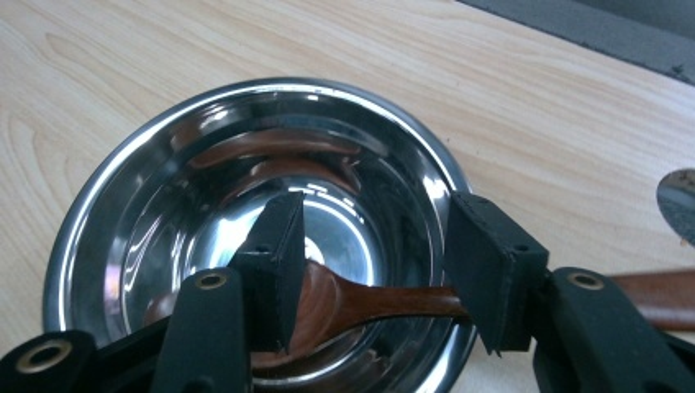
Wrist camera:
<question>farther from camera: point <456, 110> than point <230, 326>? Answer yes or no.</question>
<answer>yes</answer>
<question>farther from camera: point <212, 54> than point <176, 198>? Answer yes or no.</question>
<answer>yes</answer>
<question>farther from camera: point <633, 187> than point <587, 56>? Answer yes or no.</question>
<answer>no</answer>
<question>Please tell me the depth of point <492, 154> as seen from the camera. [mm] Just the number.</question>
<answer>187</answer>
